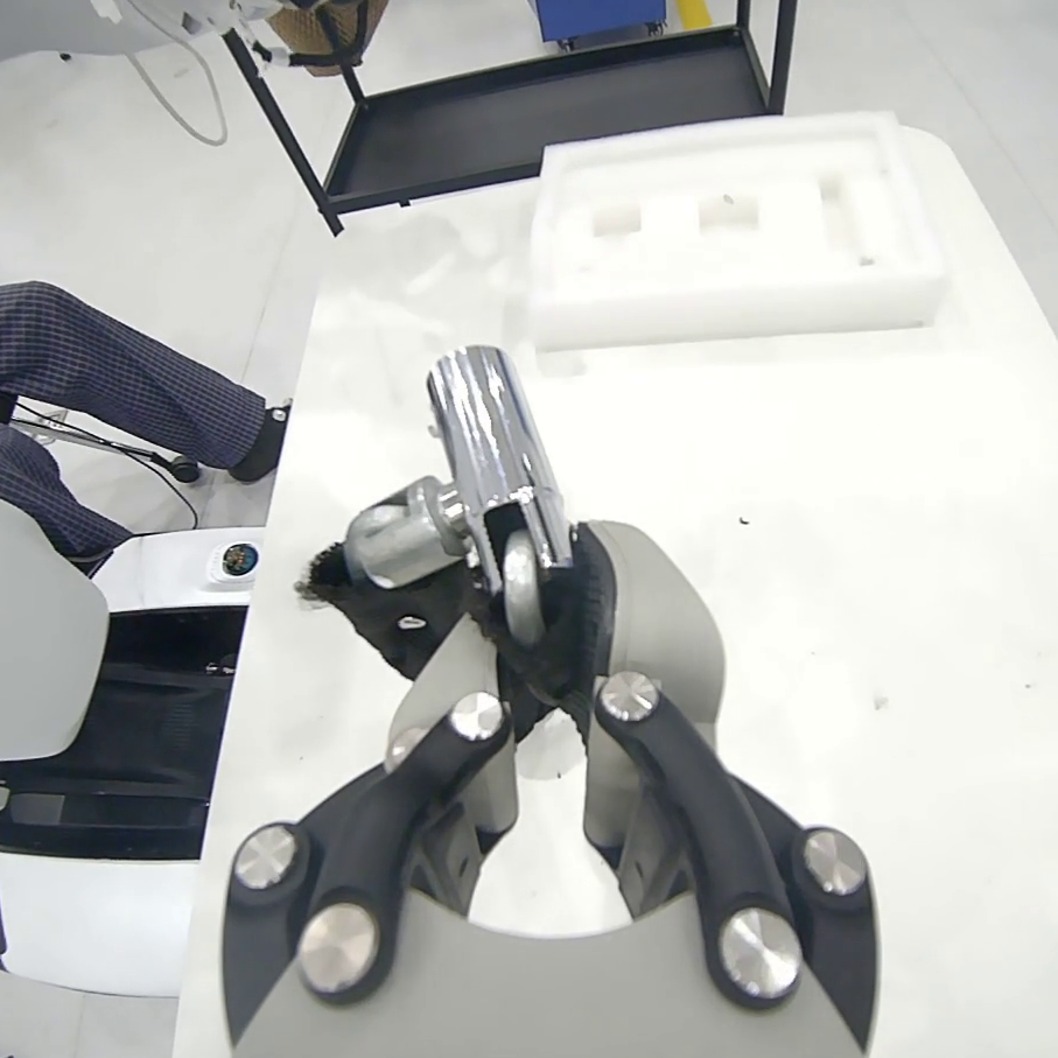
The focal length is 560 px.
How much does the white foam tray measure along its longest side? Roughly 30.0 centimeters
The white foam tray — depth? Roughly 42.0 centimeters
